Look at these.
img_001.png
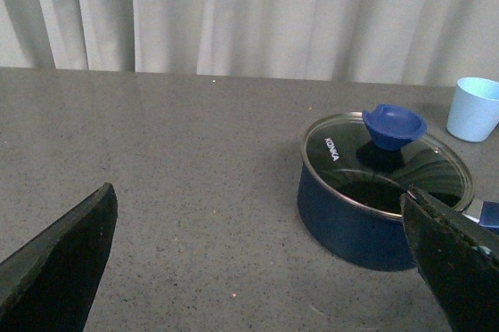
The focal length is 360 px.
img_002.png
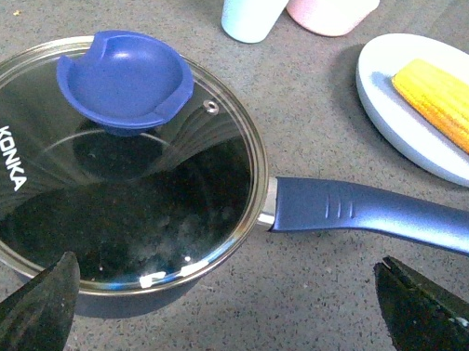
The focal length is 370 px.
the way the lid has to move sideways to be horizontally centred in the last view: right.
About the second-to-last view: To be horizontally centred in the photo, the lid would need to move left.
